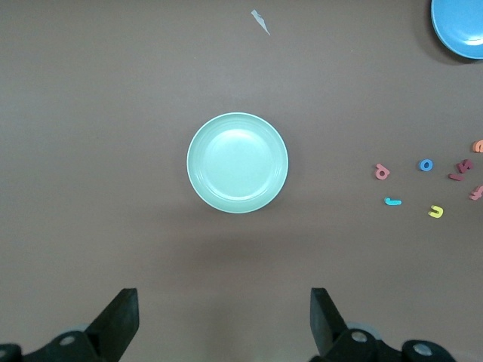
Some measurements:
In this image, the depth of the plate at (237, 162) is roughly 59.0 cm.
